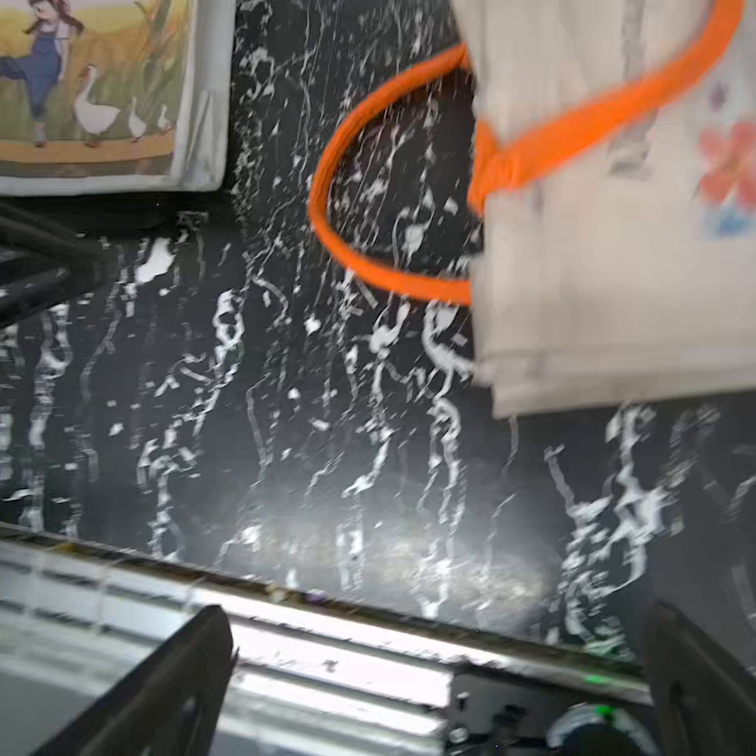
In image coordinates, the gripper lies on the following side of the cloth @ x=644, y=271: left.
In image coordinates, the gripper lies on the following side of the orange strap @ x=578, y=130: left.
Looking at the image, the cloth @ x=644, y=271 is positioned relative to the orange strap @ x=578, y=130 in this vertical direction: down.
